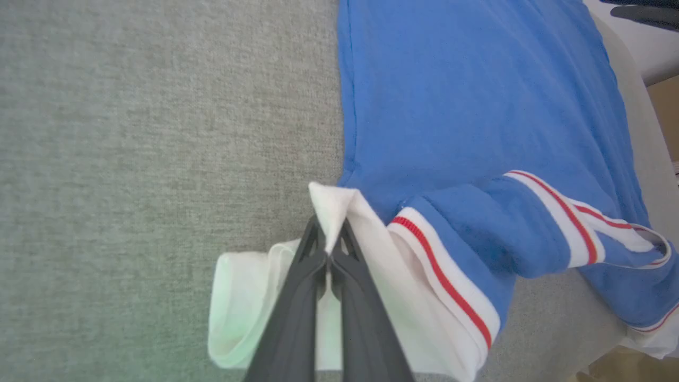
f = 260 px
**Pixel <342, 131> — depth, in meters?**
0.133 meters from the camera.

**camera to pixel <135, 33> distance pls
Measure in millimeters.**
Around 106 millimeters.

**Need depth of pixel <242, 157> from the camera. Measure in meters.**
The camera is 0.114 meters from pixel <242, 157>.

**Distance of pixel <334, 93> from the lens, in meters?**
Close to 0.136 meters.

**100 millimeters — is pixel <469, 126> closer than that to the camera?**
No

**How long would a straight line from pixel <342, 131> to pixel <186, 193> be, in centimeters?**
7.6 centimeters

